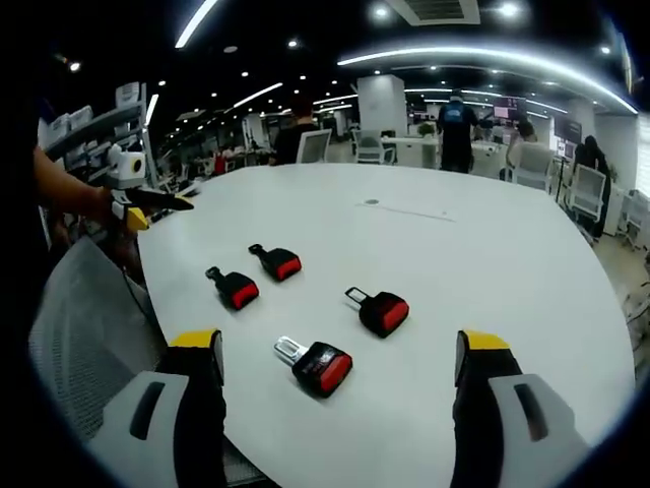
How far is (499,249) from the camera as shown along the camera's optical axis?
366 mm

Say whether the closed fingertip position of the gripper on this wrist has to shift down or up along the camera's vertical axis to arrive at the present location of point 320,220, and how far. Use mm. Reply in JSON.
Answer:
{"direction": "up", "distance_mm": 122}

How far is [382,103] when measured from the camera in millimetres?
4415

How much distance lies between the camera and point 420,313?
10.42 inches

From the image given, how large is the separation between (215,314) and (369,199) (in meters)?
0.587

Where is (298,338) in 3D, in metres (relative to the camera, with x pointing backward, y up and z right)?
(-0.254, -0.123, -0.043)

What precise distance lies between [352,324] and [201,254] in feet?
1.429

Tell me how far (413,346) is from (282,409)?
0.537 feet

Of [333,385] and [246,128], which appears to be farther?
[246,128]

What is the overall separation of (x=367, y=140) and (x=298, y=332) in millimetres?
3322

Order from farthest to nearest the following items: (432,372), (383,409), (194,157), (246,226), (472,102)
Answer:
1. (194,157)
2. (472,102)
3. (246,226)
4. (432,372)
5. (383,409)

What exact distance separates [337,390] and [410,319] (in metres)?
0.134

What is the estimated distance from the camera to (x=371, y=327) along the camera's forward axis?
246mm

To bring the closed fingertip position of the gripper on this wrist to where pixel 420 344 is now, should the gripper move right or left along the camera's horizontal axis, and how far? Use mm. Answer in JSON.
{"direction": "right", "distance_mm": 103}

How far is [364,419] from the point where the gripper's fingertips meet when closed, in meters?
0.113

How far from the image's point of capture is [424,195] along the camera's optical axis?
720 mm

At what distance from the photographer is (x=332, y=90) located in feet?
17.934

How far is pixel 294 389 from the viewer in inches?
7.39

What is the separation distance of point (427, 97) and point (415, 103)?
1.367 feet

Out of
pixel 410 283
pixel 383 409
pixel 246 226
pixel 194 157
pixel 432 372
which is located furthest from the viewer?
pixel 194 157

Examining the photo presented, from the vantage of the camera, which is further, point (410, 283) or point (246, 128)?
point (246, 128)

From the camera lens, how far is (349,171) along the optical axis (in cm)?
125.5

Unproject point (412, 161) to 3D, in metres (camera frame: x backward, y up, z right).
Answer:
(-2.897, 1.199, 1.211)

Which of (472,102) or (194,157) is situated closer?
(472,102)

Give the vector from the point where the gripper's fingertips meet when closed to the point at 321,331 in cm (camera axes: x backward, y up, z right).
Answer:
(-13.4, -5.4, -1.7)

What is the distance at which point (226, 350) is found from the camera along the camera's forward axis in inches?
9.25

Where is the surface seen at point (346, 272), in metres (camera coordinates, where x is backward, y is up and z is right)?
(-0.370, -0.054, 0.026)
